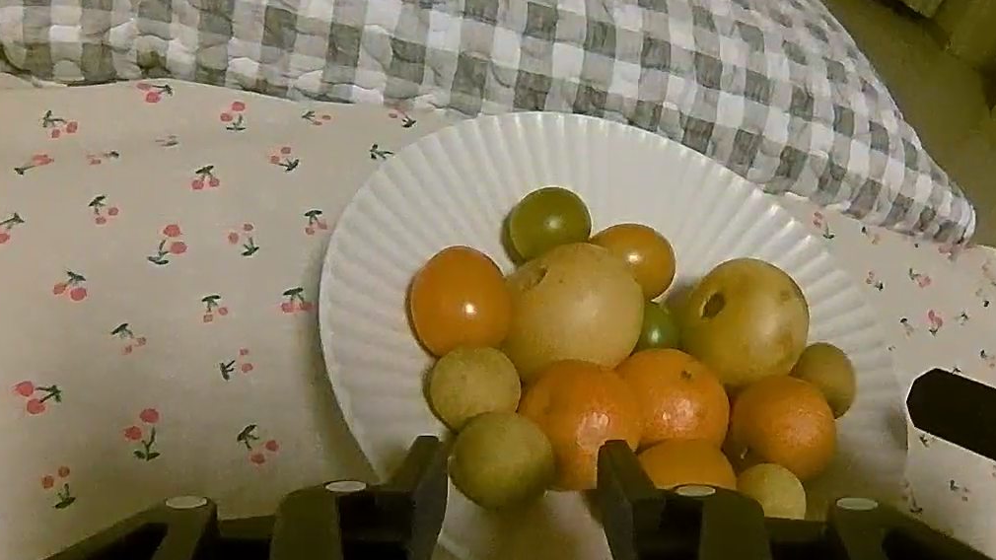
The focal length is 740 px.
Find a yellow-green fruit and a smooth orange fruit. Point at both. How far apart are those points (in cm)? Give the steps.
Yellow-green fruit: at (469, 381), depth ≈ 20.0 cm
Smooth orange fruit: at (584, 407), depth ≈ 20.0 cm
Gap across the image ≈ 3.2 cm
Depth gap = 20.0 - 20.0 = 0.0 cm
Distance = √(gap across the image² + depth gap²) = √(3.2² + 0.0²) = 3.2 cm
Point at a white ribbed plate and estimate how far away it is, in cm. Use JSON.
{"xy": [458, 180], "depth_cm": 26.5}
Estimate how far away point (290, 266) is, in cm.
26.2
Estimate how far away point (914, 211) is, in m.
0.413
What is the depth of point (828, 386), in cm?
24.2
